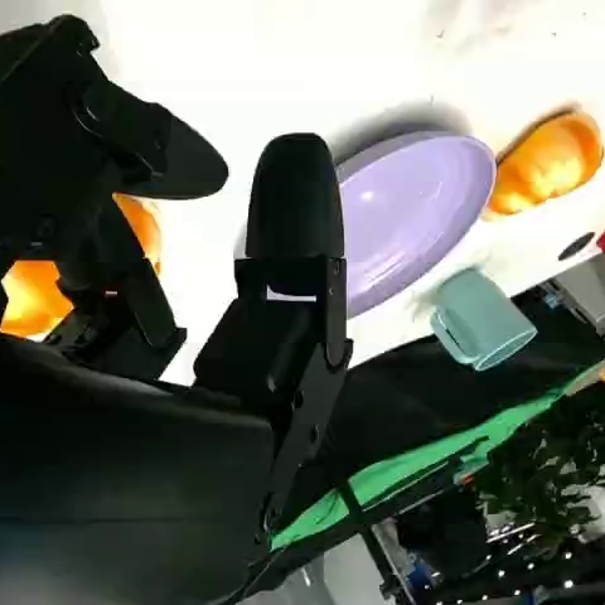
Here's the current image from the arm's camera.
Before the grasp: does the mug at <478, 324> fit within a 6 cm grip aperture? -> no
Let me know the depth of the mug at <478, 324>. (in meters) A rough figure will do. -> It's about 0.52 m away.
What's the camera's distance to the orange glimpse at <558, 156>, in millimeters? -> I'd say 360 mm.
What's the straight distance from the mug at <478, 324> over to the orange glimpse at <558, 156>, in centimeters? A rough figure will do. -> Looks like 20 cm.
